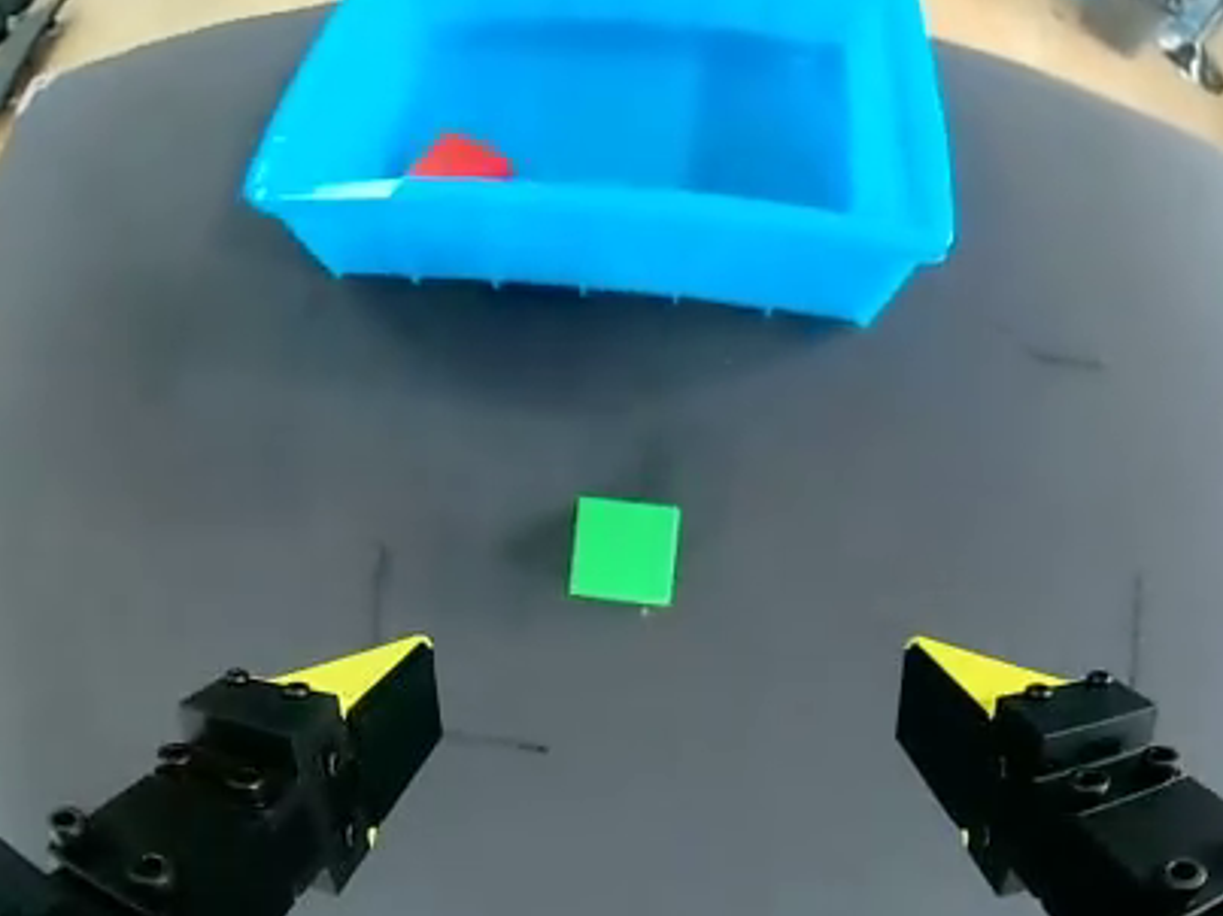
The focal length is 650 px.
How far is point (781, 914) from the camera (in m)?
0.183
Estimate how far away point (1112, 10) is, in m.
1.198
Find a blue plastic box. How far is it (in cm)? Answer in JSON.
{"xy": [702, 86], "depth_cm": 26.0}
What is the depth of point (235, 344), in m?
0.223
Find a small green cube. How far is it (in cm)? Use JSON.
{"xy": [626, 541], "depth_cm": 18.8}
